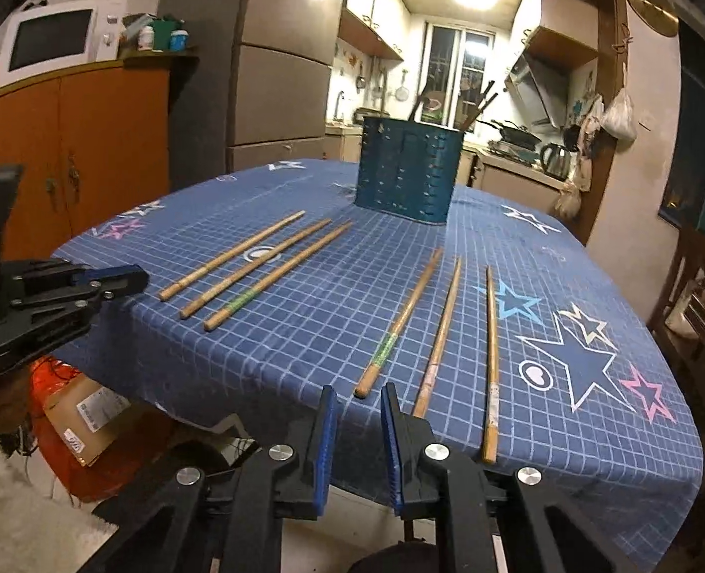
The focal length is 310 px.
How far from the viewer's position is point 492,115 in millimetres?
2768

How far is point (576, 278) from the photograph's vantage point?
33.8cm

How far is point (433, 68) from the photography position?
9.142 feet

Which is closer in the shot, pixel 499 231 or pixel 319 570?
pixel 499 231

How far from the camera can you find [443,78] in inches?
110.97

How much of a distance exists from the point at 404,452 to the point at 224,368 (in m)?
0.130

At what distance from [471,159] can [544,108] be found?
980 millimetres

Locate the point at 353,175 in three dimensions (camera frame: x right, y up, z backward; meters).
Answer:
(0.002, 0.258, -0.683)

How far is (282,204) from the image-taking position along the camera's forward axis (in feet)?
1.423

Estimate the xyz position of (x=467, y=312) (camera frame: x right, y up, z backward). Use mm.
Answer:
(93, -20, -236)

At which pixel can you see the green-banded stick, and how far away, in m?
[398,322], 0.208 m

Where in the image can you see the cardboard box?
(90, 417)

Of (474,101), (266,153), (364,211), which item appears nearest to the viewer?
(364,211)

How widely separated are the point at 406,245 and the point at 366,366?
0.199 metres

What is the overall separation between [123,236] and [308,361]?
0.330 metres

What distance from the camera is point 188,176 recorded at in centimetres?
96.5

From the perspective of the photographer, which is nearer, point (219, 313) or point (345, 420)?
point (345, 420)

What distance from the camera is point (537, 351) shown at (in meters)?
0.200

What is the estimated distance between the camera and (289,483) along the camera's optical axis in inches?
2.57
